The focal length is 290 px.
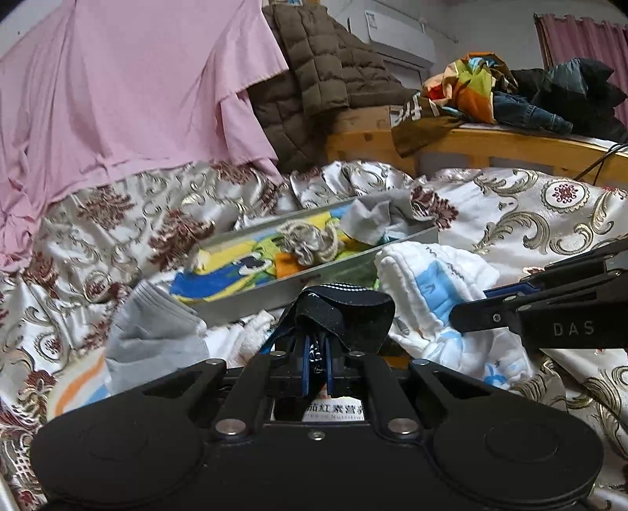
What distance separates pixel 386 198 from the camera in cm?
38.5

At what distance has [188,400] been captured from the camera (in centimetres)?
6.6

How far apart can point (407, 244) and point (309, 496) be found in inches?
7.06

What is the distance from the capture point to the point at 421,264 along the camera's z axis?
0.184 m

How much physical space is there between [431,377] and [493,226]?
0.402m

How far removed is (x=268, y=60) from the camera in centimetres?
73.9

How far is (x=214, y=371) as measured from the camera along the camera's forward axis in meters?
0.086

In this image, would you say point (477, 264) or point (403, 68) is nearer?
point (477, 264)

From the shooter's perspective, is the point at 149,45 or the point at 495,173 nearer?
the point at 495,173

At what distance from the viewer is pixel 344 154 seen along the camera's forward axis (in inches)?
31.99

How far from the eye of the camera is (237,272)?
45.4 cm

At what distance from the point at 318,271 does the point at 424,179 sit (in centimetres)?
42.5

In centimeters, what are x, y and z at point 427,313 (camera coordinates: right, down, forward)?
(6.9, 2.7, 17.4)

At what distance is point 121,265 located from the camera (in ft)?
1.489

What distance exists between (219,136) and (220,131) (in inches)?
1.37

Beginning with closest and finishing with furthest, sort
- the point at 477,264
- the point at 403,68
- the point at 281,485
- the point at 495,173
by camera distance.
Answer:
the point at 281,485, the point at 477,264, the point at 495,173, the point at 403,68

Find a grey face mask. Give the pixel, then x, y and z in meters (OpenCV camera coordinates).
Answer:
(153,334), at (-0.116, 0.045, 0.181)

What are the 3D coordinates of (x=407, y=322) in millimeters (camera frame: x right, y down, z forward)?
(58, 33, 183)
